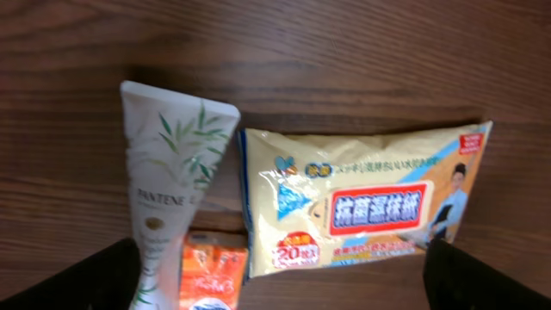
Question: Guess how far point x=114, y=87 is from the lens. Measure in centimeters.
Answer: about 19.0 cm

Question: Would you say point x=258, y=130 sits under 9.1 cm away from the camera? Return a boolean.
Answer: false

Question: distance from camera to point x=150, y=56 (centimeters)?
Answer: about 18.8 cm

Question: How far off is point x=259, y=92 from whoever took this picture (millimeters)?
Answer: about 212 mm

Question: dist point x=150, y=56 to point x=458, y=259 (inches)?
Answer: about 7.9 in

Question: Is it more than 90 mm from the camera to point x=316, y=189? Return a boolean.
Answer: true

